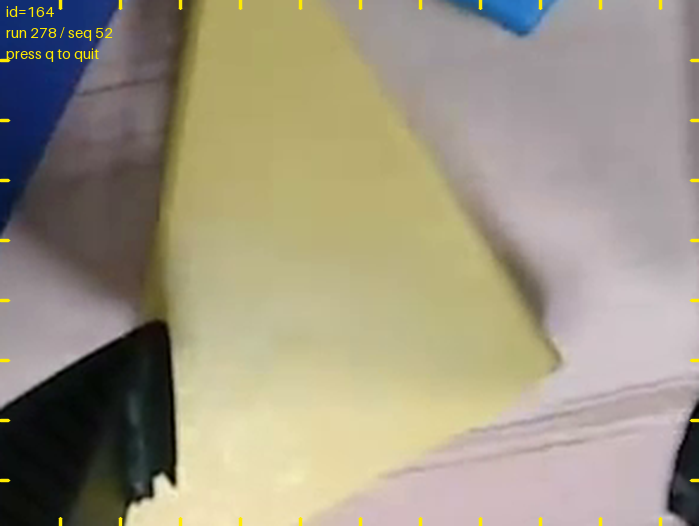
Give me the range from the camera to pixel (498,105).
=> about 128 millimeters
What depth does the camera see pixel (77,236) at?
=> about 129 millimeters
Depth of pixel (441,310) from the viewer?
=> about 134 millimeters
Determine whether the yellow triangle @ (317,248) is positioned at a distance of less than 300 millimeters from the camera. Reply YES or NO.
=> YES
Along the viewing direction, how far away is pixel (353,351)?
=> about 135 millimeters
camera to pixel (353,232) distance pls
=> about 128 millimeters
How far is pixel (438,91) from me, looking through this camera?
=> about 127 millimeters
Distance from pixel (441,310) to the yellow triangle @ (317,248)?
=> about 18 millimeters
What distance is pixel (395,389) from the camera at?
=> about 138 millimeters
